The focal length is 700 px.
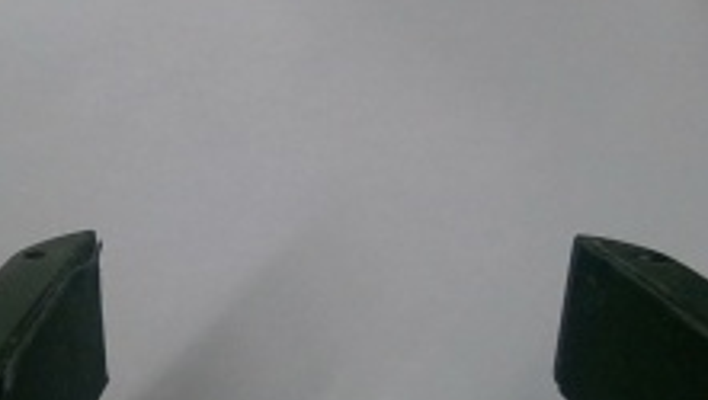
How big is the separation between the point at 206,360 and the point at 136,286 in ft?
0.075

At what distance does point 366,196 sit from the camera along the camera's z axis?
0.180 metres

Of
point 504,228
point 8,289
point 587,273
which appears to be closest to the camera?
point 8,289

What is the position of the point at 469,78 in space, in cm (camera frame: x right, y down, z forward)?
(3.2, -3.5, 21.2)

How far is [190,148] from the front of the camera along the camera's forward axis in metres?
0.171

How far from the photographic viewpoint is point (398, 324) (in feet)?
0.536

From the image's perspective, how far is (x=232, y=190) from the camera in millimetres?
169

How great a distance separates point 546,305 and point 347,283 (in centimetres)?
5.2

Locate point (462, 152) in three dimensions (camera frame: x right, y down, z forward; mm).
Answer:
(29, -13, 197)

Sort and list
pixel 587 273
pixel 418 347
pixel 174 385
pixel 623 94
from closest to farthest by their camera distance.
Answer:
pixel 587 273, pixel 174 385, pixel 418 347, pixel 623 94

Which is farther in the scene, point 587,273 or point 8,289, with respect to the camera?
point 587,273

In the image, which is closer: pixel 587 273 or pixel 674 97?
pixel 587 273

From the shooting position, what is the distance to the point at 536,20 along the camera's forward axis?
234mm

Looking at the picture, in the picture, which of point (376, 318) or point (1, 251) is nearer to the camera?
point (1, 251)

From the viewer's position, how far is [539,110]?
8.42 inches

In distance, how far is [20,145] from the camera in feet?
0.516

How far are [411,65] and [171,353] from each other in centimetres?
11.1

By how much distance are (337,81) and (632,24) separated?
0.361 feet

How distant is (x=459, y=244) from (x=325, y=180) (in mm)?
38

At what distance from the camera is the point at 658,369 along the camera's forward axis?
86 mm

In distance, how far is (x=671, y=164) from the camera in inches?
8.60

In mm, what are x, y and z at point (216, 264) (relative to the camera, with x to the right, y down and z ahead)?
(-32, 15, 157)
